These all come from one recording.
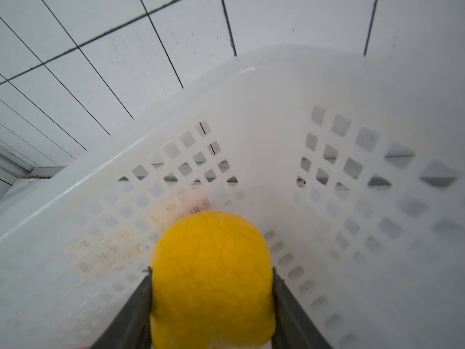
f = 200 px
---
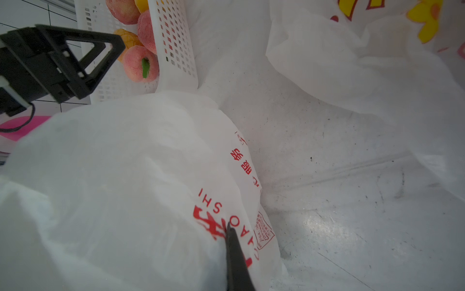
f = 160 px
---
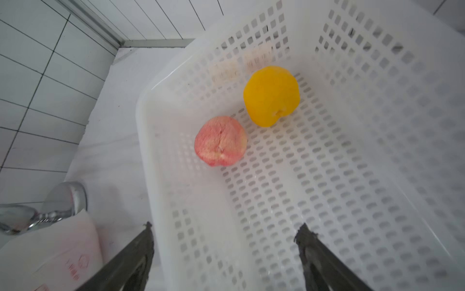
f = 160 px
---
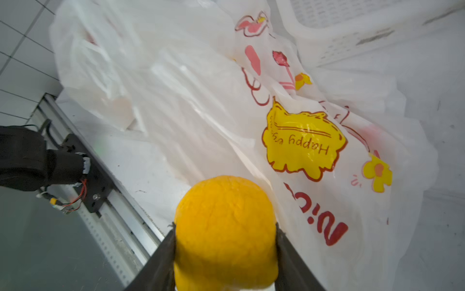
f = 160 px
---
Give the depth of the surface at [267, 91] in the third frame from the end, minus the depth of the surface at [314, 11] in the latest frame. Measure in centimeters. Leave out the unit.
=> -5.4
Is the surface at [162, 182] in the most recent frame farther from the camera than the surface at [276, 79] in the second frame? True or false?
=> true
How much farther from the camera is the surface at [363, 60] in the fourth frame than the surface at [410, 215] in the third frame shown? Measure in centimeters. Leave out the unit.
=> 7.7
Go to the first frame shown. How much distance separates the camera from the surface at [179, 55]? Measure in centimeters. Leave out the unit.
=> 15.2
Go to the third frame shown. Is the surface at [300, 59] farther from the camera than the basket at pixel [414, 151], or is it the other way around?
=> surface at [300, 59]
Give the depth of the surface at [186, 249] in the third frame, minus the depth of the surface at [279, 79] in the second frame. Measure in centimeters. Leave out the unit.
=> -5.7
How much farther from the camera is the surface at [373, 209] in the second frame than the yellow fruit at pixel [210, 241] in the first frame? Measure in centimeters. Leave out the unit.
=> 9.5
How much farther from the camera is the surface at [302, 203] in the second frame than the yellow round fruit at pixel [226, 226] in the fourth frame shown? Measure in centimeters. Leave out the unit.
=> 14.2
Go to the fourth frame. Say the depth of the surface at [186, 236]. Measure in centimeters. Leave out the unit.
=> 8.0
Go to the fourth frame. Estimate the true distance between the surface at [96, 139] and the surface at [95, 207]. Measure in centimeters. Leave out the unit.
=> 14.6
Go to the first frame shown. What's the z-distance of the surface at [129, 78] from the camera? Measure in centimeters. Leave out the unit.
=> 17.5
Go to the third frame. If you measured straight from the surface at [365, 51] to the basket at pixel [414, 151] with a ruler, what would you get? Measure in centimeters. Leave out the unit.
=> 11.7
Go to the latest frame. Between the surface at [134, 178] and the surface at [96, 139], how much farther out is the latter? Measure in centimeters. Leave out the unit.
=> 5.6
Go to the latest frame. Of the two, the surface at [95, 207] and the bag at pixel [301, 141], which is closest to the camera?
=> bag at pixel [301, 141]
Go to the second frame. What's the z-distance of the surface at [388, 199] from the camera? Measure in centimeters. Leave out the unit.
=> 17.1
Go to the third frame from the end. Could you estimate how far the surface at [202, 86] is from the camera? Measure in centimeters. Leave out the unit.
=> 30.6
